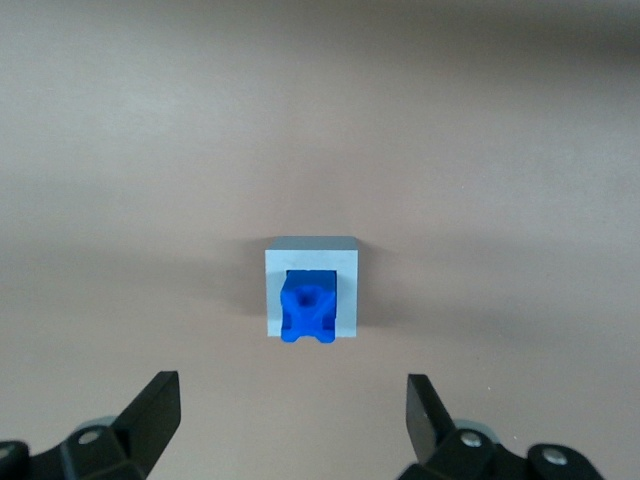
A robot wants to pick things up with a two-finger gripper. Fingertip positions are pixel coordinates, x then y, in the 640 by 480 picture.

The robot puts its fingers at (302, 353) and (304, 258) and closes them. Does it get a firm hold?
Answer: Yes

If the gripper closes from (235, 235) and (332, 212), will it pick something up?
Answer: No

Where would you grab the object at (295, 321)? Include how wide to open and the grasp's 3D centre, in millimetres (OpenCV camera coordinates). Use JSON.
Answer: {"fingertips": [[266, 344], [360, 322]], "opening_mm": 88, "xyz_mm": [-11, 84, 347]}

